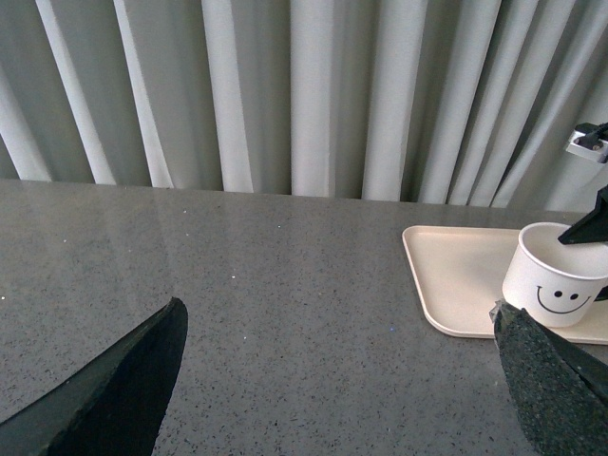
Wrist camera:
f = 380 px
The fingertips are 24.0 cm off the work surface.
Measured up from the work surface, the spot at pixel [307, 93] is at 18.7 cm.
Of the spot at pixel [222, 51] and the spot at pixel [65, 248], the spot at pixel [65, 248] is lower.
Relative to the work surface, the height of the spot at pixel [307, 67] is 22.7 cm.
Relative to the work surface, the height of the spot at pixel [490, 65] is 23.7 cm.
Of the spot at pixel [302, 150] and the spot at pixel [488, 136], the spot at pixel [488, 136] is higher.
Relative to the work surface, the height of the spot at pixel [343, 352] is 0.0 cm.
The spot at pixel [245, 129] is 12.7 cm above the work surface.
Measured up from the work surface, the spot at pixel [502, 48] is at 26.1 cm.
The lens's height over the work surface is 31.1 cm.
